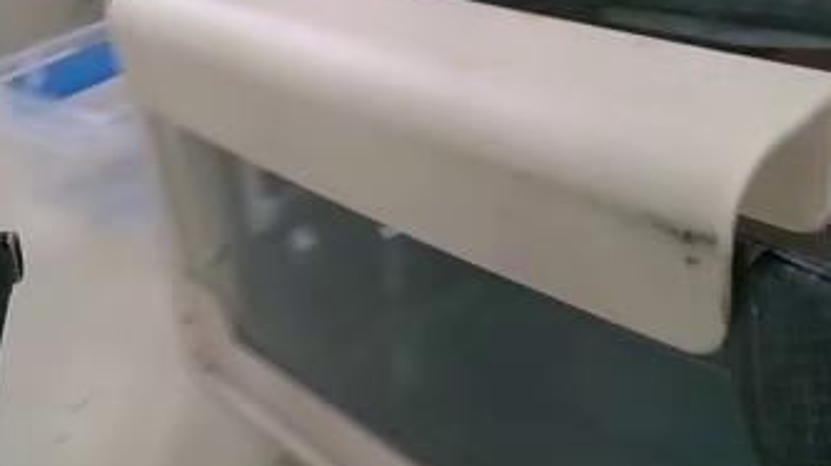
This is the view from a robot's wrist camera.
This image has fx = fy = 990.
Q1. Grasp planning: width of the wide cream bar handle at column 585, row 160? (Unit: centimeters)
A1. about 3.5 cm

